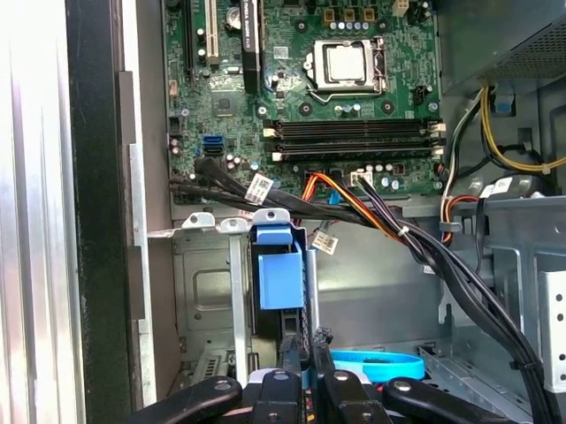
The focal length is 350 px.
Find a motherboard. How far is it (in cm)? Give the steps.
Location: (287, 90)
Edges: (168, 98), (438, 98)
Apparent size = 438 − 168 = 270 px
Physical size ≈ 24.4 cm
Distance = focal length × physical size ÷ apparent size = 350 × 24.4 ÷ 270 = 31.6 cm
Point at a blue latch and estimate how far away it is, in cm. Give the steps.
Location: (281, 269)
Edges: (278, 224), (282, 308)
Apparent size = √((282 − 278)² + (308 − 224)²) = 84 px
Physical size ≈ 4.0 cm
Distance = focal length × physical size ÷ apparent size = 350 × 4.0 ÷ 84 = 16.7 cm
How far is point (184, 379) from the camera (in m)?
0.283
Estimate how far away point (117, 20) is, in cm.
14.8
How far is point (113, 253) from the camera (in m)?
0.144
